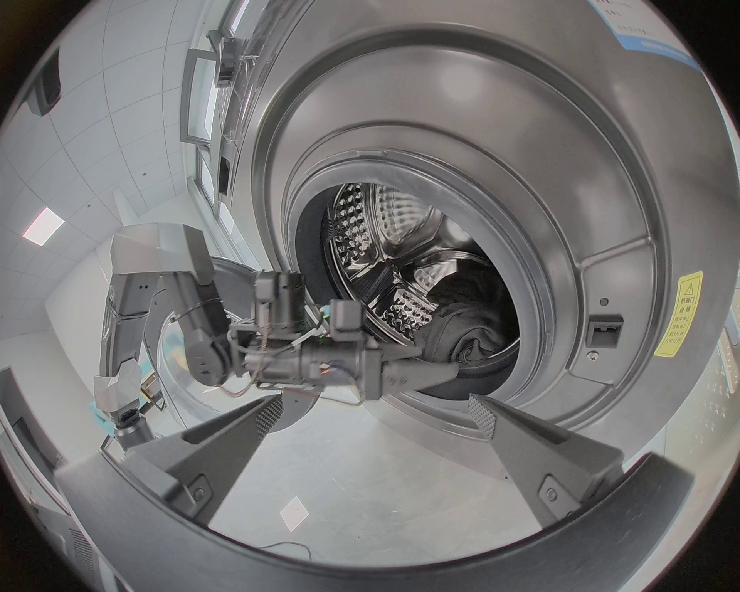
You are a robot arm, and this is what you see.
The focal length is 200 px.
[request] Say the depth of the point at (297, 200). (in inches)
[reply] Roughly 6.9 inches.
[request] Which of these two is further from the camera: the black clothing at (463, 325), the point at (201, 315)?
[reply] Looks like the black clothing at (463, 325).
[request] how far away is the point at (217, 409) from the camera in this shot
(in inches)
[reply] Approximately 14.6 inches.
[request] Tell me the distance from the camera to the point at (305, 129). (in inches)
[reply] Depth: 4.8 inches.
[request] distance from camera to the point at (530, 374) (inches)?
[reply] It's roughly 4.7 inches from the lens.
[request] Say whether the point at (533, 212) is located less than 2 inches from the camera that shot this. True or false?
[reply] false
